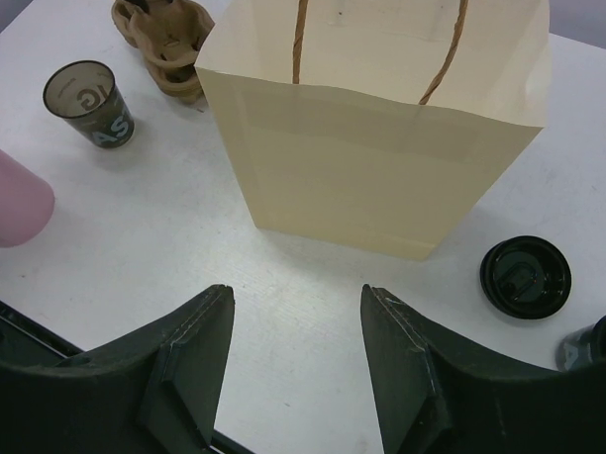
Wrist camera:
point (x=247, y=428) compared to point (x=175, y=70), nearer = point (x=247, y=428)
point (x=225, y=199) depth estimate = 50.6 centimetres
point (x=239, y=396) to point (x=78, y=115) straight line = 39.6 centimetres
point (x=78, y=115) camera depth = 48.7 centimetres
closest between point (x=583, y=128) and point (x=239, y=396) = point (x=239, y=396)
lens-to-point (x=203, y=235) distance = 48.9 centimetres
